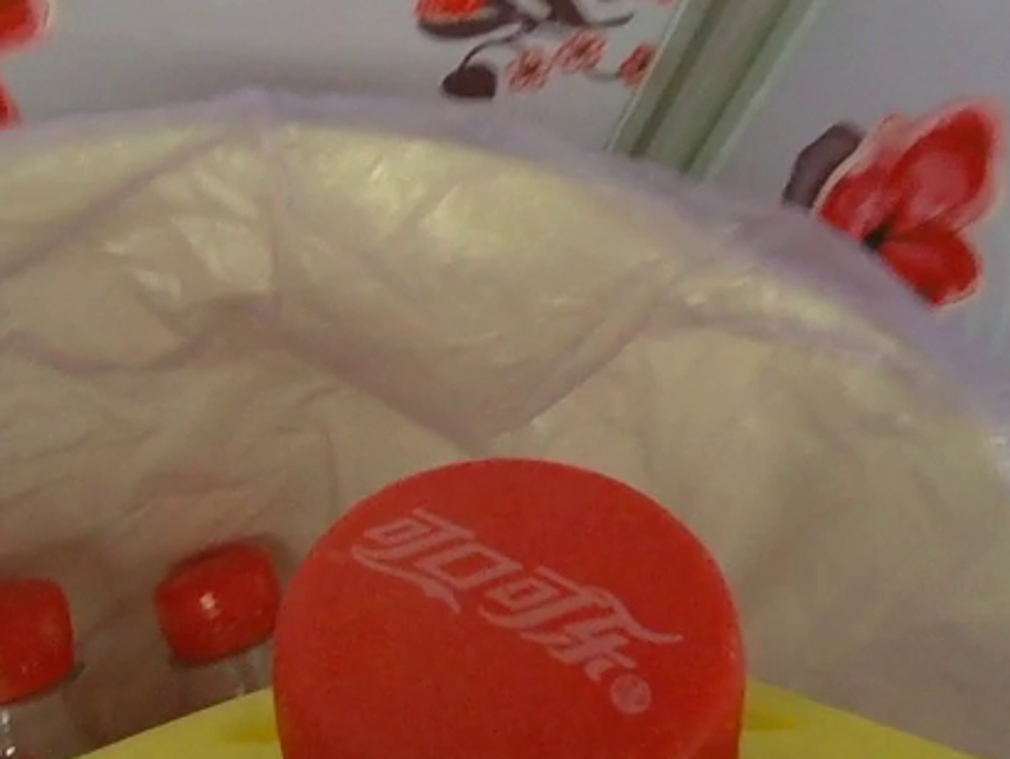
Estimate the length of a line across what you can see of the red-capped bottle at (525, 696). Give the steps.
Physical size ≈ 3.0 cm
Edges: (274, 696), (742, 696)
Size in pixels = 742 - 274 = 468 px
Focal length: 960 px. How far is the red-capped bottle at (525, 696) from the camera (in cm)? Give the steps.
Distance = focal length × physical size / size in pixels = 960 × 3.0 / 468 = 6.2 cm
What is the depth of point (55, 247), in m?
0.15
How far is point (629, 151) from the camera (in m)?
0.42
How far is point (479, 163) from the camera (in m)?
0.18
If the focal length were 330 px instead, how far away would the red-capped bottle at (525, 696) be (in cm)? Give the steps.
Distance = focal length × physical size / size in pixels = 330 × 3.0 / 468 = 2.1 cm
